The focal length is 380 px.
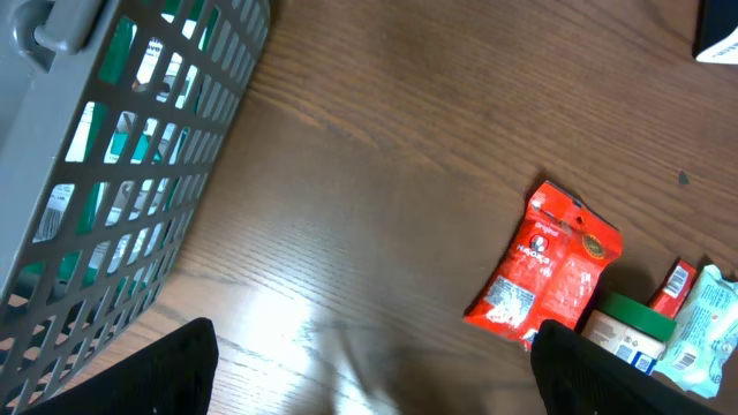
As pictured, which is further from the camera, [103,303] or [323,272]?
[323,272]

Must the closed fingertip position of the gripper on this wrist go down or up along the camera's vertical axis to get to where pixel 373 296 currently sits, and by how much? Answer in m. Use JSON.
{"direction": "down", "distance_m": 0.062}

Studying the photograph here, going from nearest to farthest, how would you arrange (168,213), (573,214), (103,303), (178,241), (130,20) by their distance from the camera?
(130,20)
(103,303)
(168,213)
(178,241)
(573,214)

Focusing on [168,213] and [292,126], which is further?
[292,126]

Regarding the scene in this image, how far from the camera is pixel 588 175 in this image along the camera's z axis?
0.403m

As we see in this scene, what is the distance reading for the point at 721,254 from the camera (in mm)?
416

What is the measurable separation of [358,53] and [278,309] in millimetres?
281

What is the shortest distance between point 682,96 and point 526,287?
0.886 feet

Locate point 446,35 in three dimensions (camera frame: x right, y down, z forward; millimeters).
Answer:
(78, -179, 386)

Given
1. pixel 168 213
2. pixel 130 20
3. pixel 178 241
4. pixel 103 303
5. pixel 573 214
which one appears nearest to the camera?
pixel 130 20

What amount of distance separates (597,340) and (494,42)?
32.1 cm

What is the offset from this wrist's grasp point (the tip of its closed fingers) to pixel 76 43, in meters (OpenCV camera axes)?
(-0.092, -0.086, 0.022)

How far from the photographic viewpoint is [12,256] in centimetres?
12.8

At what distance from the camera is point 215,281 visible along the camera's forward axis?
0.396m

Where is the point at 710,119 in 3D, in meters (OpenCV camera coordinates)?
(0.369, -0.096, 0.404)

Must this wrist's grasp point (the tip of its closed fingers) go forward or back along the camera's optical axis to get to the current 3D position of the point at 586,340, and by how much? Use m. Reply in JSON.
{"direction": "back", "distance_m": 0.018}

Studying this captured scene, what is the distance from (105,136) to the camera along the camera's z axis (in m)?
0.162

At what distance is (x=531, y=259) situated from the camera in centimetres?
37.7

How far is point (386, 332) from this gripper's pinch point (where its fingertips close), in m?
0.329

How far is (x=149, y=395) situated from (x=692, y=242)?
527 mm

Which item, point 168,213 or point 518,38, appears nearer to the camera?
point 168,213

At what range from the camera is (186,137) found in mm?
259

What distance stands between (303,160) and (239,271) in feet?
0.445

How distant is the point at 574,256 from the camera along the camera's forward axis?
372mm

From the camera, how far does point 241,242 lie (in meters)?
0.394

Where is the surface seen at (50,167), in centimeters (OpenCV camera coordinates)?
(-10.9, -1.4, 12.5)

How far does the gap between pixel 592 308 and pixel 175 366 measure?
0.443m
